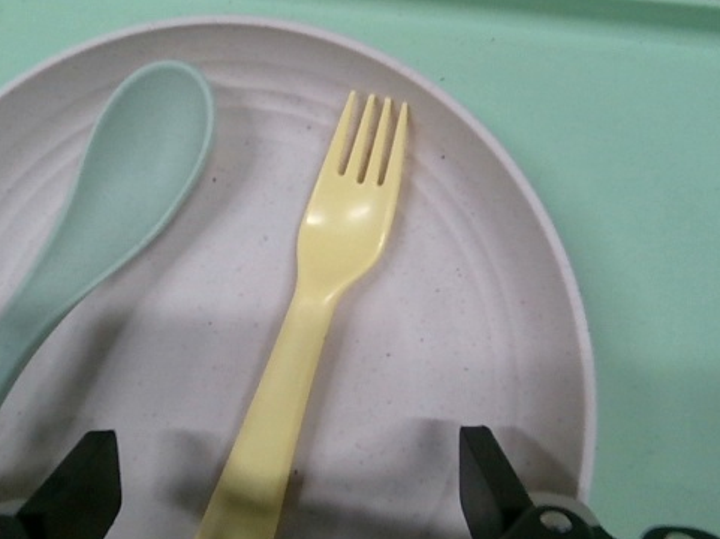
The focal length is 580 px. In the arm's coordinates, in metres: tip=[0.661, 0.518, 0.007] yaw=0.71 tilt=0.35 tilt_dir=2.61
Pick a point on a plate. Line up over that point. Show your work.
Plate: at (463, 330)
Where the gripper would land: (290, 437)
Offset right in the picture ≈ 0.050 m
Offset up in the picture ≈ 0.029 m
Picture right, in the arm's axes = (cos(yaw), sin(yaw)) = (cos(0.71), sin(0.71)) = (0.758, 0.652)
Picture up, in the arm's axes = (-sin(yaw), cos(yaw)) = (-0.652, 0.758)
Move = offset right × picture right + offset up × picture up = 0.050 × (0.758, 0.652) + 0.029 × (-0.652, 0.758) = (0.019, 0.055) m
New position = tip + move = (0.661, 0.518) + (0.019, 0.055) = (0.680, 0.573) m
Length of the move = √(0.019² + 0.055²) = 0.058 m
Already lined up (within 0.02 m)? 0.058 ≥ 0.02, so no
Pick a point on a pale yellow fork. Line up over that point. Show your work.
Pale yellow fork: at (349, 213)
Where the gripper would land: (290, 437)
Offset right in the picture ≈ 0.020 m
Offset up in the picture ≈ 0.062 m
Picture right, in the arm's axes = (cos(yaw), sin(yaw)) = (cos(0.71), sin(0.71)) = (0.758, 0.652)
Picture up, in the arm's axes = (-sin(yaw), cos(yaw)) = (-0.652, 0.758)
Move = offset right × picture right + offset up × picture up = 0.020 × (0.758, 0.652) + 0.062 × (-0.652, 0.758) = (-0.025, 0.060) m
New position = tip + move = (0.661, 0.518) + (-0.025, 0.060) = (0.636, 0.578) m
Length of the move = √((-0.025)² + 0.060²) = 0.065 m
Already lined up (within 0.02 m)? 0.065 ≥ 0.02, so no
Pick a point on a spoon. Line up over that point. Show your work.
Spoon: at (142, 160)
Where the gripper would land: (290, 437)
Offset right in the picture ≈ -0.038 m
Offset up in the picture ≈ 0.077 m
Picture right, in the arm's axes = (cos(yaw), sin(yaw)) = (cos(0.71), sin(0.71)) = (0.758, 0.652)
Picture up, in the arm's axes = (-sin(yaw), cos(yaw)) = (-0.652, 0.758)
Move = offset right × picture right + offset up × picture up = -0.038 × (0.758, 0.652) + 0.077 × (-0.652, 0.758) = (-0.079, 0.034) m
New position = tip + move = (0.661, 0.518) + (-0.079, 0.034) = (0.582, 0.552) m
Length of the move = √((-0.079)² + 0.034²) = 0.086 m
Already lined up (within 0.02 m)? 0.086 ≥ 0.02, so no
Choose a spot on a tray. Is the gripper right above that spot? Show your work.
Tray: at (645, 108)
Where the gripper would land: (290, 437)
Offset right in the picture ≈ 0.108 m
Offset up in the picture ≈ 0.094 m
Picture right, in the arm's axes = (cos(yaw), sin(yaw)) = (cos(0.71), sin(0.71)) = (0.758, 0.652)
Picture up, in the arm's axes = (-sin(yaw), cos(yaw)) = (-0.652, 0.758)
Move = offset right × picture right + offset up × picture up = 0.108 × (0.758, 0.652) + 0.094 × (-0.652, 0.758) = (0.021, 0.142) m
New position = tip + move = (0.661, 0.518) + (0.021, 0.142) = (0.682, 0.660) m
Length of the move = √(0.021² + 0.142²) = 0.144 m
Lined up (within 0.02 m)? 0.144 ≥ 0.02, so no
